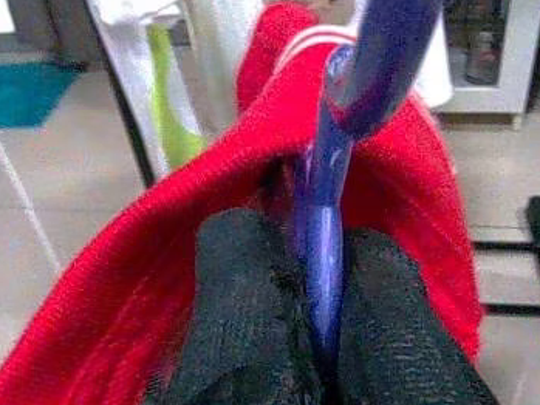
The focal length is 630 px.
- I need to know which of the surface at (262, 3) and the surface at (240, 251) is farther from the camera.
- The surface at (262, 3).
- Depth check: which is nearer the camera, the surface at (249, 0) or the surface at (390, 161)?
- The surface at (390, 161).
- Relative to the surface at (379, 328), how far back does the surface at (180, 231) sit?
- 4 cm.
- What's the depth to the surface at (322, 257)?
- 8 cm.
